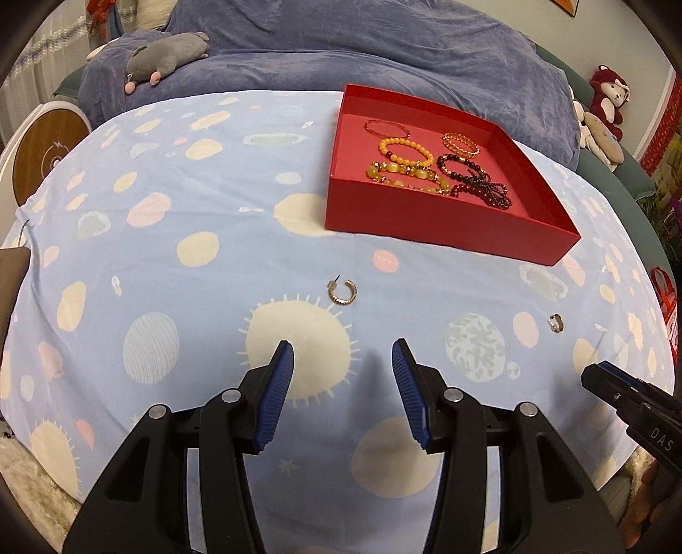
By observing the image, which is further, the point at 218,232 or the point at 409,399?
the point at 218,232

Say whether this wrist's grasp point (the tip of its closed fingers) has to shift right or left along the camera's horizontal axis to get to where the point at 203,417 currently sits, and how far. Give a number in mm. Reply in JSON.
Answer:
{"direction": "left", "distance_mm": 42}

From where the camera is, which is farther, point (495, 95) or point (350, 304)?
point (495, 95)

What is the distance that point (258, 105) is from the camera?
32.7cm

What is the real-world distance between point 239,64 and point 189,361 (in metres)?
1.015

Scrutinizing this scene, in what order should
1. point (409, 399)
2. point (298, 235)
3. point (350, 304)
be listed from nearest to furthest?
point (409, 399)
point (350, 304)
point (298, 235)

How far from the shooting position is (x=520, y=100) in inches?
30.23

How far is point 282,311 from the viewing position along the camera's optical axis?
0.512ft

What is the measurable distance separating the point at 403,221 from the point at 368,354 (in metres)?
0.096

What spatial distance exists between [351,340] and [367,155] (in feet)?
0.670

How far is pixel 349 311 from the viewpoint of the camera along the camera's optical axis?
0.161 meters

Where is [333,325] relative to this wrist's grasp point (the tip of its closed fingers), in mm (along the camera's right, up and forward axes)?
(-5, 6, 25)

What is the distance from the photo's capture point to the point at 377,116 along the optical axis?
322mm

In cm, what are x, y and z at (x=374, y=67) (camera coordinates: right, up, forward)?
(11.5, 73.5, 70.2)

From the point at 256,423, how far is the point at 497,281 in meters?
0.201

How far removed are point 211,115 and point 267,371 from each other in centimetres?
38.3

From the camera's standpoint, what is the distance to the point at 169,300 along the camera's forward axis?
0.148 m

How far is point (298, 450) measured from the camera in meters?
0.113

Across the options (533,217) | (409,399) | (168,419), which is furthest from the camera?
(533,217)

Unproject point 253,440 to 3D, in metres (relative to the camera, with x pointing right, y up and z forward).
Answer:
(-0.026, -0.048, 0.063)

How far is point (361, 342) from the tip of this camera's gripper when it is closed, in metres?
0.024

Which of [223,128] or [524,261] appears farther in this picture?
[223,128]

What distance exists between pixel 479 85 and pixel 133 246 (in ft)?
4.377

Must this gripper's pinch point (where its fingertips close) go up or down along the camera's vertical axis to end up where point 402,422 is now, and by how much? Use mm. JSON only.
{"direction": "down", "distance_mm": 46}

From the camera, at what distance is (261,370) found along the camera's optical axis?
95 millimetres

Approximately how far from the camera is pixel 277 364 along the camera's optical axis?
0.099 m

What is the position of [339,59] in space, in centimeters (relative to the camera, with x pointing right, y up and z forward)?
(-0.7, 80.4, 72.4)
